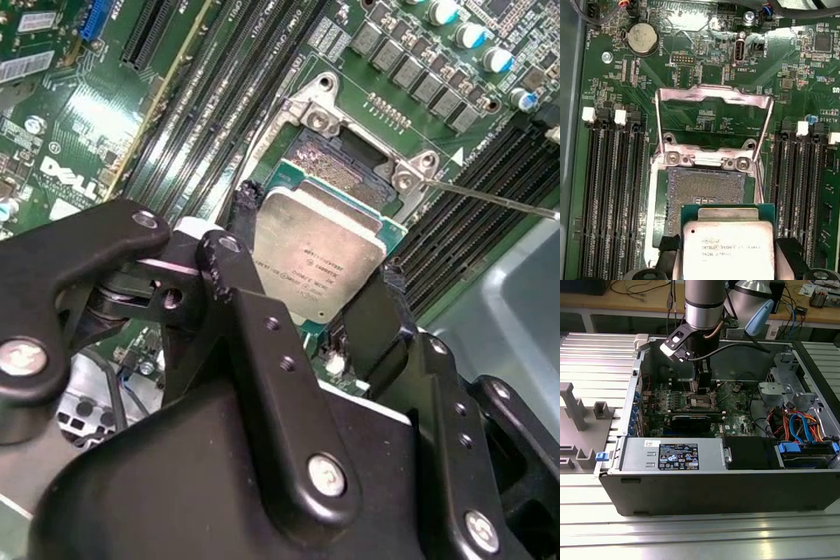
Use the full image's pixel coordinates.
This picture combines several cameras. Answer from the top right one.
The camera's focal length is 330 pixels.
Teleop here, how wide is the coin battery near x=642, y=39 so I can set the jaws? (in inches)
approximately 0.8 in
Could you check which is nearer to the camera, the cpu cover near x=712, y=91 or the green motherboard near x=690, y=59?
the cpu cover
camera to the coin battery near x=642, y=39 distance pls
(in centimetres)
approximately 21.9 cm
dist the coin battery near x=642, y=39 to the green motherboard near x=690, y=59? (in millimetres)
approximately 35 mm
